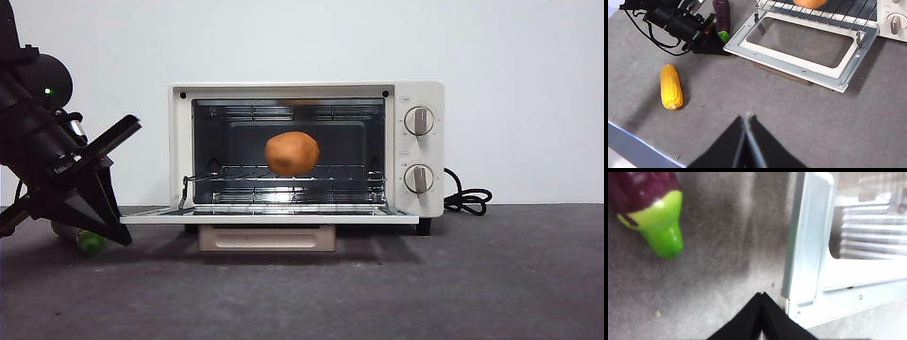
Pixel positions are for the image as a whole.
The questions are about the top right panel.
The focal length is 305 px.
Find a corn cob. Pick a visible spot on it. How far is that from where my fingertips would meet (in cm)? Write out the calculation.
Where the fingertips would meet: pixel (750, 137), depth ~ 12.3 cm
Corn cob: pixel (670, 86), depth ~ 68.3 cm
Forward = object depth - fingertip depth = 68.3 - 12.3 = 56.0 cm
Right of the fingertips ~ -17.6 cm
Down from the fingertips ~ 2.0 cm
Total distance = sqrt(forward**2 + right**2 + down**2) = sqrt(56.0**2 + (-17.6)**2 + 2.0**2) = 58.7 cm
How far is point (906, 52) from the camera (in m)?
0.60
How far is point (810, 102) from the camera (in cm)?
59.8
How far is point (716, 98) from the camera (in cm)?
67.1
